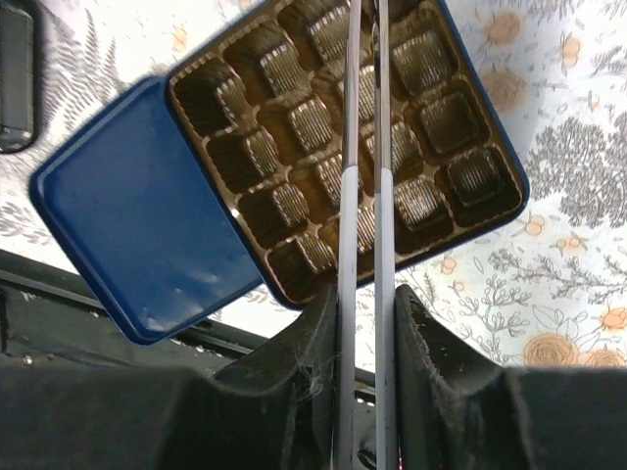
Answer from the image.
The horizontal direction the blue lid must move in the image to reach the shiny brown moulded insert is right.
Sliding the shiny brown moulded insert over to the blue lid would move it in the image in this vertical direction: down.
